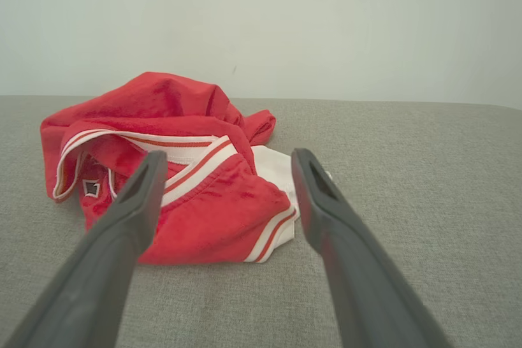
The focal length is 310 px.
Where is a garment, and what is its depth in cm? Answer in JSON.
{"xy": [229, 210], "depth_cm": 21.8}
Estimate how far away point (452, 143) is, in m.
0.354
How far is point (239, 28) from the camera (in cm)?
61.9
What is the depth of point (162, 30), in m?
0.644
